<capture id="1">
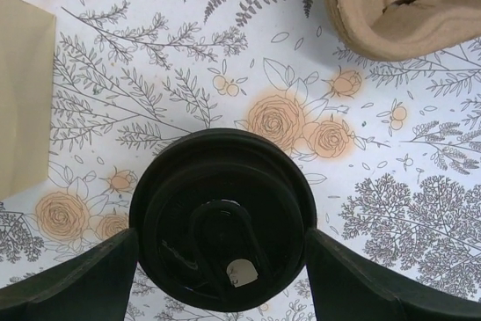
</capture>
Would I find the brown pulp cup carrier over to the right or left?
Right
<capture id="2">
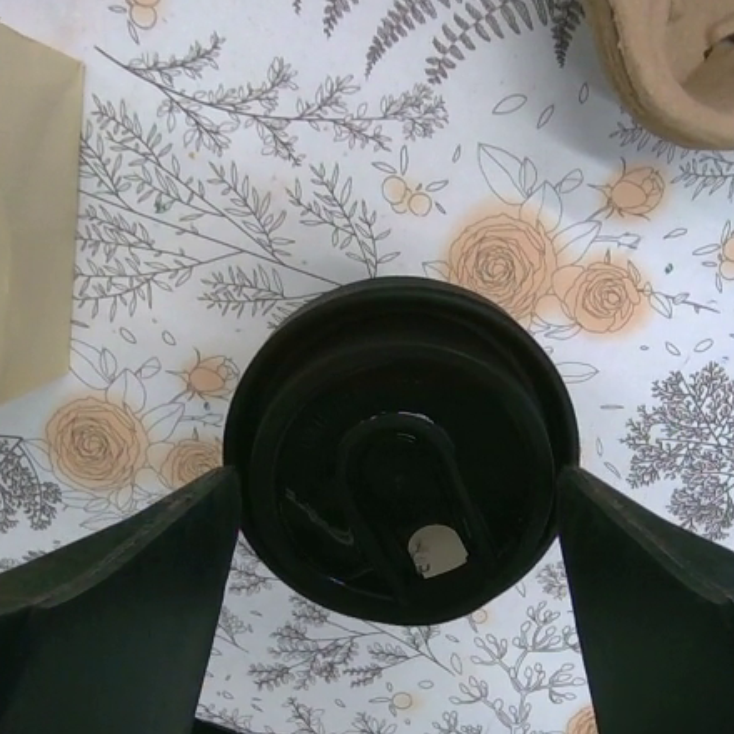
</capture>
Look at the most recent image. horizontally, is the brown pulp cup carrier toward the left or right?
Right
